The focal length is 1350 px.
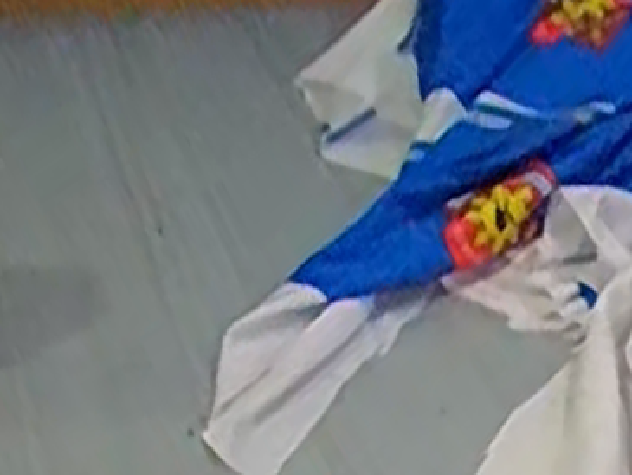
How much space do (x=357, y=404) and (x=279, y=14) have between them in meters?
0.487

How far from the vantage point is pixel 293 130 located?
114.9cm

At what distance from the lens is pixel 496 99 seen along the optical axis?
0.754 meters

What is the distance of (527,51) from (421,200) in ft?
0.472

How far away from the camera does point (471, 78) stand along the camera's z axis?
78.4cm

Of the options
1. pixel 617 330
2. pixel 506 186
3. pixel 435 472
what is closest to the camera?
pixel 435 472

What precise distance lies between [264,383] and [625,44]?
0.320 meters

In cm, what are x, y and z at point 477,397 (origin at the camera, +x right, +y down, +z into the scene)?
(7.6, 7.6, 63.9)

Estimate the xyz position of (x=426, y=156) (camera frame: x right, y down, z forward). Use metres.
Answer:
(0.059, -0.043, 0.733)

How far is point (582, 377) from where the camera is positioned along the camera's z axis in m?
0.639

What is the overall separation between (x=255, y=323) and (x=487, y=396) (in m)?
0.116

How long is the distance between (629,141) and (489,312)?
13.1 cm

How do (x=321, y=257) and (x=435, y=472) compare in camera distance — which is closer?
(x=435, y=472)

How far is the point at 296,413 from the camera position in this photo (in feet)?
1.999

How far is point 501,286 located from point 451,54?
15.8 cm

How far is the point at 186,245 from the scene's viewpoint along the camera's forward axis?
41.21 inches

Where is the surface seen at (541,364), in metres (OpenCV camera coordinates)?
(0.110, 0.062, 0.663)

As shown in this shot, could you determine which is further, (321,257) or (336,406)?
(321,257)

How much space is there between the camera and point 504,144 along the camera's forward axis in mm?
728

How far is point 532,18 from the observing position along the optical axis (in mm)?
812

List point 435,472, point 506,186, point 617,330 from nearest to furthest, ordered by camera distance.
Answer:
point 435,472, point 617,330, point 506,186

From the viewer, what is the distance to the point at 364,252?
0.699 metres

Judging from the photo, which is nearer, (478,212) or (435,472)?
(435,472)
